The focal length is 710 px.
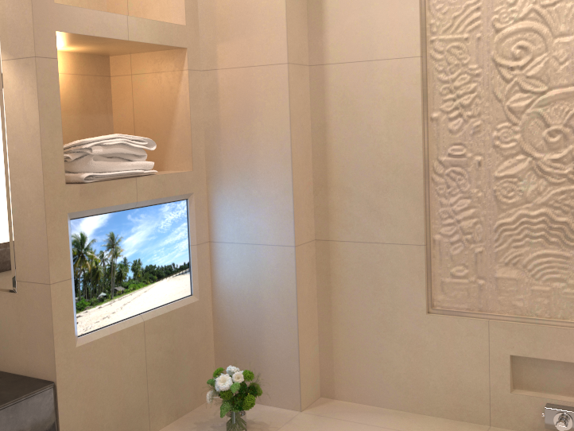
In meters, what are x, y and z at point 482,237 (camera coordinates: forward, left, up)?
(2.33, -0.65, -0.07)

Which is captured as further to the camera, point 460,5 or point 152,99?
point 152,99

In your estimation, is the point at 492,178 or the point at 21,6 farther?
the point at 492,178

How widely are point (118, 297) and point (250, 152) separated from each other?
68 cm

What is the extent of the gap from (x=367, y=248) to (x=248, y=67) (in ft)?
2.53

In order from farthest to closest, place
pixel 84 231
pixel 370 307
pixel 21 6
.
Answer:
pixel 370 307, pixel 84 231, pixel 21 6

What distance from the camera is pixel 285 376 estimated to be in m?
2.58

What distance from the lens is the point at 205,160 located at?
2638mm

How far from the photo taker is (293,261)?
2503 mm

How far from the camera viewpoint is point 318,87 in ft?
8.31

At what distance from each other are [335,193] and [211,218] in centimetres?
48

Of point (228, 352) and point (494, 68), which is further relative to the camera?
point (228, 352)

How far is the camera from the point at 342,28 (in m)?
2.46

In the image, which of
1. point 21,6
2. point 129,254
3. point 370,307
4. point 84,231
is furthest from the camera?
point 370,307

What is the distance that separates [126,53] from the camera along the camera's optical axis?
2635 millimetres

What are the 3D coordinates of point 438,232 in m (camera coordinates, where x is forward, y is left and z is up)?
(2.41, -0.52, -0.06)

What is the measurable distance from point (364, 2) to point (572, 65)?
721mm

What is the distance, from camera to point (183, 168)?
2.60 meters

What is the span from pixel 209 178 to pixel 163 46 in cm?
51

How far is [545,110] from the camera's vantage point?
7.17 ft

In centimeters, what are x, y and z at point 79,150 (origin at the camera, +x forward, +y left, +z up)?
(214, 63, 20)

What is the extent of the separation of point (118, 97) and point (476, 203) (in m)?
1.40

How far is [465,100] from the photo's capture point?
2.30 meters
